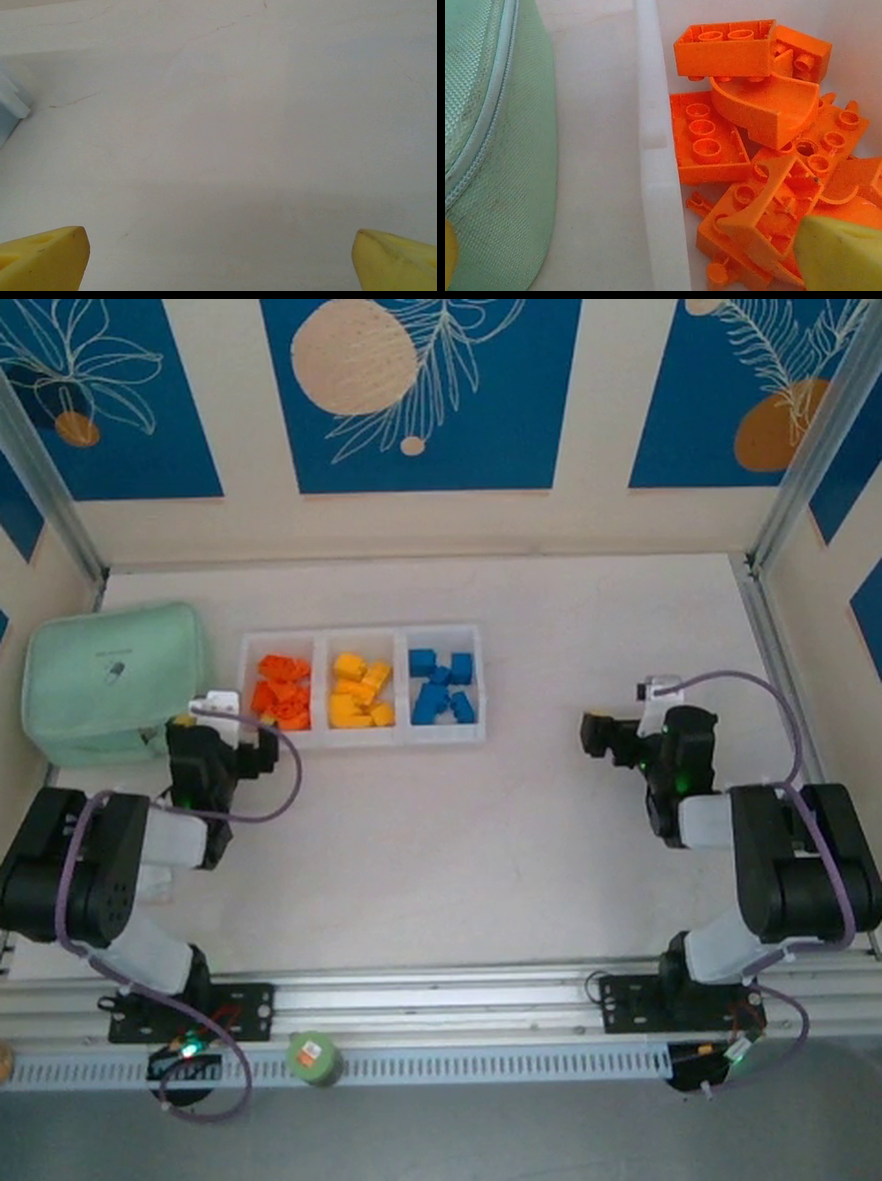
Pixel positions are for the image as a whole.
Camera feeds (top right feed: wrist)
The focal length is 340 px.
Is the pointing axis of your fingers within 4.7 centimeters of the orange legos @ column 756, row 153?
Nope.

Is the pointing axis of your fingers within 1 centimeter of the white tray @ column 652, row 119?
Nope.

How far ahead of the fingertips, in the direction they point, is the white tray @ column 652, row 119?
Something like 2 centimeters.

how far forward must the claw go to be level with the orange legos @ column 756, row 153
Approx. 6 centimeters.

